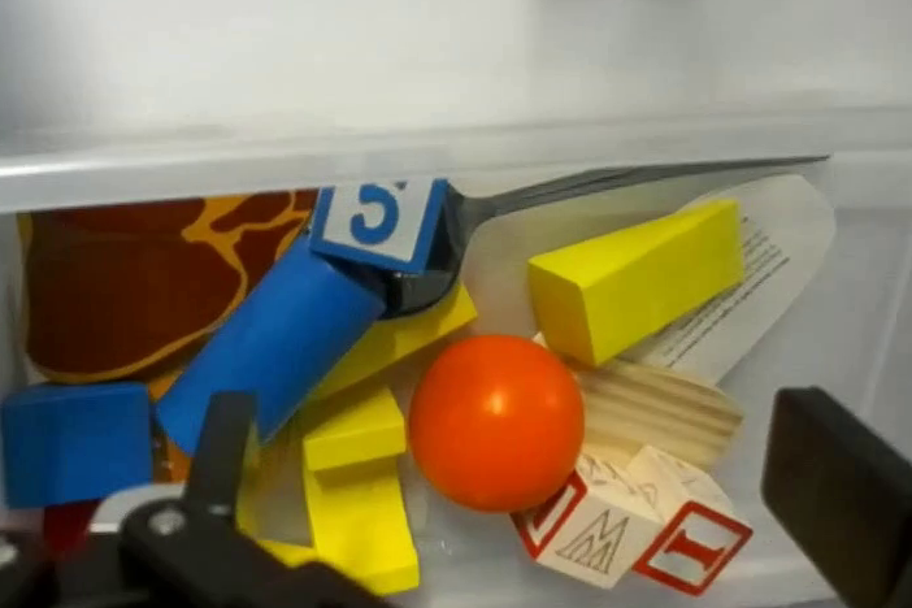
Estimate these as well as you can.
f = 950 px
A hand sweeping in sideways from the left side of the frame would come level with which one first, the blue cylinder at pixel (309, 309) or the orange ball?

The blue cylinder

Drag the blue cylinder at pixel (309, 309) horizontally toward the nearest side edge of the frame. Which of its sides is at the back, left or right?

Right

